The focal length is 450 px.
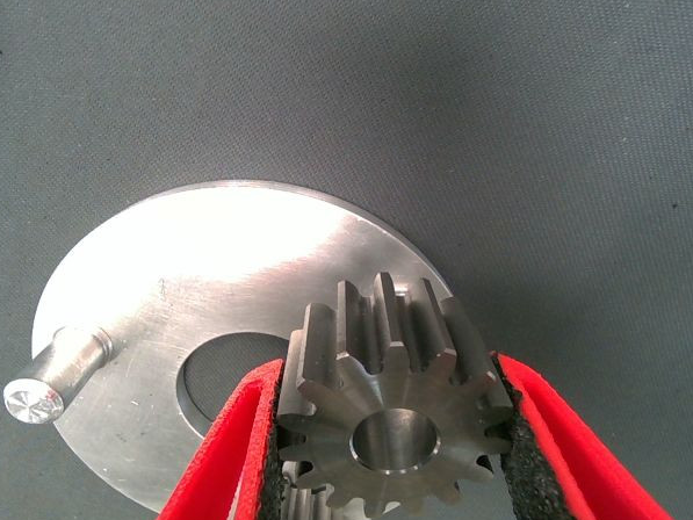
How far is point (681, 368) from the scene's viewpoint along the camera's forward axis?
0.463 ft

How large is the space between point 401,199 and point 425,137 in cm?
1.7

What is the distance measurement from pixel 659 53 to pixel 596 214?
40 mm

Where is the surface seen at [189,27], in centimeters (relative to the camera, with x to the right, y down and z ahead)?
(-3.6, -5.4, 10.4)

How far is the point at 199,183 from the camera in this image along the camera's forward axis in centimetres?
11.7

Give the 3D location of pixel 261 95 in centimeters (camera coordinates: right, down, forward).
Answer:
(-2.1, -4.0, 11.0)

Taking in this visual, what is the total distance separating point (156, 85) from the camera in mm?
109

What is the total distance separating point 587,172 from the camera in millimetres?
116

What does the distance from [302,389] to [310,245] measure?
0.05 meters

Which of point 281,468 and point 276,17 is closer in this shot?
point 281,468

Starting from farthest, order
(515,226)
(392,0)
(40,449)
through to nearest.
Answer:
(40,449), (515,226), (392,0)

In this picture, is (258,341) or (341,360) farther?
(258,341)

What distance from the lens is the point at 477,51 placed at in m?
0.10

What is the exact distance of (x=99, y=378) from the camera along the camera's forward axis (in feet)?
0.45

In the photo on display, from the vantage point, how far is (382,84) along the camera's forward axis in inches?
4.26

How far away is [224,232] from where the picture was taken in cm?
11.8

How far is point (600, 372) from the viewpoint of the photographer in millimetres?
142

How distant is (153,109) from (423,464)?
102mm

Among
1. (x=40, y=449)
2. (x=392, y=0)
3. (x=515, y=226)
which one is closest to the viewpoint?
(x=392, y=0)

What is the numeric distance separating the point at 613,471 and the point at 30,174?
0.14 m

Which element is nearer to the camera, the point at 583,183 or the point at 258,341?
the point at 583,183

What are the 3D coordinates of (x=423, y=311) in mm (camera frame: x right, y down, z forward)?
(15, 10, 85)

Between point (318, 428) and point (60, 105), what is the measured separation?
0.331 ft
